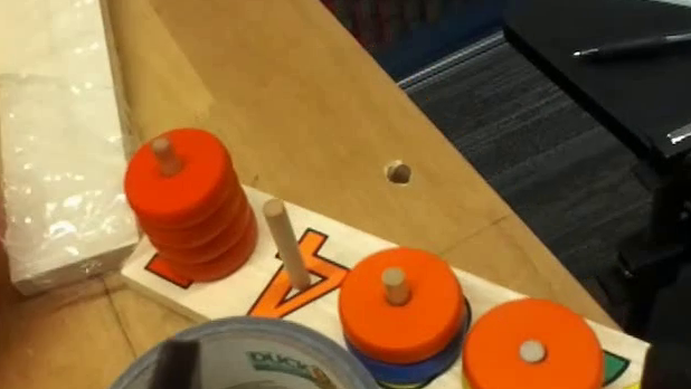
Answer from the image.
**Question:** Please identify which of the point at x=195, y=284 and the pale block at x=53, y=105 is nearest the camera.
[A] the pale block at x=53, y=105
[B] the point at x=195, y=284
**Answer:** [B]

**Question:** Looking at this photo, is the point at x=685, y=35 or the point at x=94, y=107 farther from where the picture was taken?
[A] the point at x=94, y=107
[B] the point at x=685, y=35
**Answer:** [B]

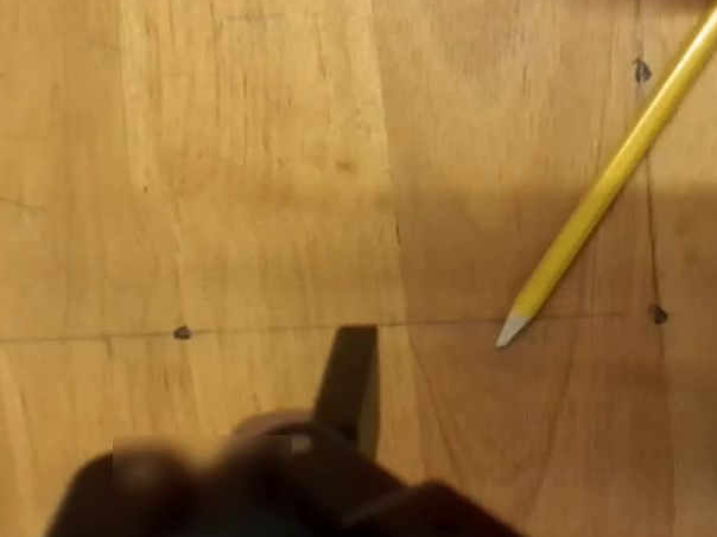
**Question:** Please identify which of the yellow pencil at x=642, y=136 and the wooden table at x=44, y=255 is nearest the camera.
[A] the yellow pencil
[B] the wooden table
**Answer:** [A]

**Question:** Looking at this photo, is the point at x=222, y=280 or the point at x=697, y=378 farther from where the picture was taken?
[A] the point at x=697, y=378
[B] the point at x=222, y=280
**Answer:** [B]

